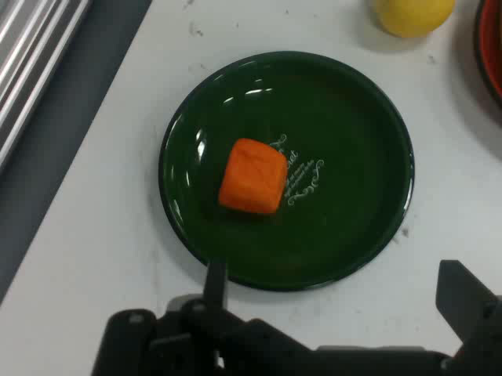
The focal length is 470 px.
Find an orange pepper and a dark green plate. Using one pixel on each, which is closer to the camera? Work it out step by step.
Orange pepper: pixel (251, 176), depth ~ 38.6 cm
Dark green plate: pixel (354, 156), depth ~ 43.3 cm
Depths: 38.6 < 43.3
Closer: orange pepper
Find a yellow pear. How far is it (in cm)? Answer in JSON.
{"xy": [413, 13], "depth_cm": 43.0}
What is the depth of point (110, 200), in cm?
44.8
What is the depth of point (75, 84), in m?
0.49
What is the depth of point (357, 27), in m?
0.48
